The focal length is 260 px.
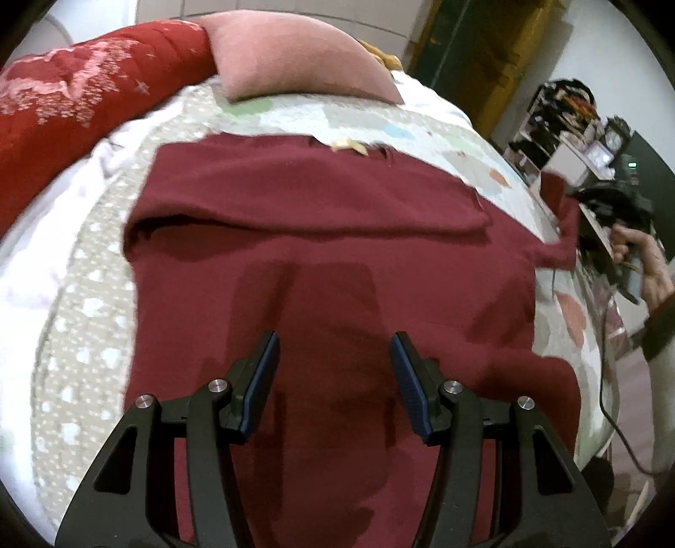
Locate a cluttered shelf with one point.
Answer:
(569, 110)

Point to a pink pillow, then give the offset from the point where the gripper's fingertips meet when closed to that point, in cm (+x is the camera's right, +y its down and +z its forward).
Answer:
[295,55], offset (-6.5, -40.6, 18.6)

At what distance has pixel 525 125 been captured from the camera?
148.4 cm

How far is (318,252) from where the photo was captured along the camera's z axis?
19.0 centimetres

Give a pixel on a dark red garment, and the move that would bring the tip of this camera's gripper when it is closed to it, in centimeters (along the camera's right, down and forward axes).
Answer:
(317, 210), offset (-1.3, -8.7, 7.4)

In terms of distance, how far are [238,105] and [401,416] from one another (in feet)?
1.444

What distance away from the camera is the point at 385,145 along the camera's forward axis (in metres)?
0.345

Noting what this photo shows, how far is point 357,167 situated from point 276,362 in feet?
0.706

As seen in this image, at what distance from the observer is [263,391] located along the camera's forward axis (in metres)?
0.087

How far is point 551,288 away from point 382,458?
31.2 centimetres

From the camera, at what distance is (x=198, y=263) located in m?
0.162

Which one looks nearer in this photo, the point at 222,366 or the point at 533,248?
the point at 222,366

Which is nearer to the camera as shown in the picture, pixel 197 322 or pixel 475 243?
pixel 197 322

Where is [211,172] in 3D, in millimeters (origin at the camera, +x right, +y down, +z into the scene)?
(-107, -91, 197)

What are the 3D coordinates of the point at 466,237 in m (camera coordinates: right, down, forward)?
(0.134, -0.039, 0.236)

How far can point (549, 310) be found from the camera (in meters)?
0.234

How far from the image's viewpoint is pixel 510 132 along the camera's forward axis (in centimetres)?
177.0

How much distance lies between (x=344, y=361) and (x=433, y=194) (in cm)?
21.2

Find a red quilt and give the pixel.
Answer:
(85,92)

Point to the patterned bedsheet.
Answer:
[85, 337]

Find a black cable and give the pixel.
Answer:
(601,405)

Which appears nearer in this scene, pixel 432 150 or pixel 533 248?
pixel 533 248

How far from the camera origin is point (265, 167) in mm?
219
